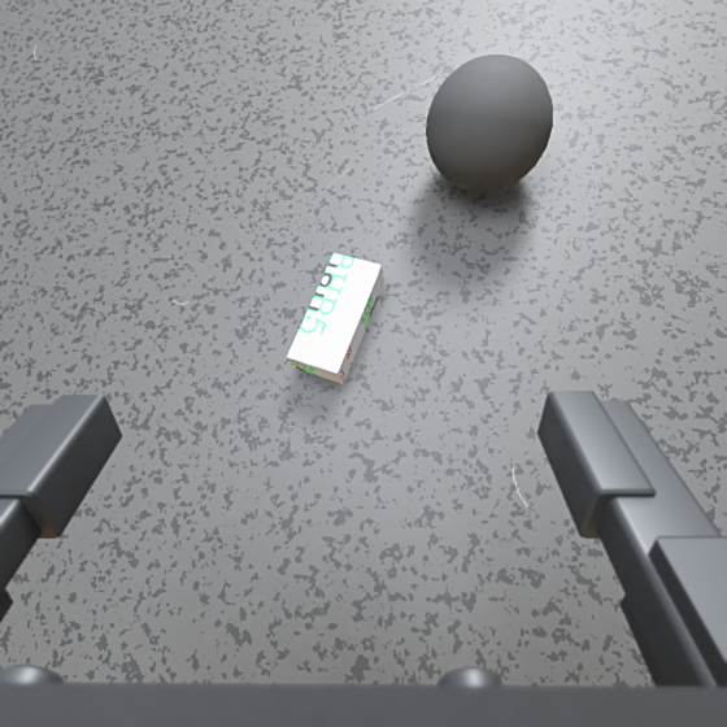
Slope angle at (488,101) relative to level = 26°
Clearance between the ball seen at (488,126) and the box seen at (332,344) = 5.3 cm
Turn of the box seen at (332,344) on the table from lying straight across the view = 69°
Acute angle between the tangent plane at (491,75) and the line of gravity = 84°
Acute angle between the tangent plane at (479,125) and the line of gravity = 43°
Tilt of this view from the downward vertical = 22°
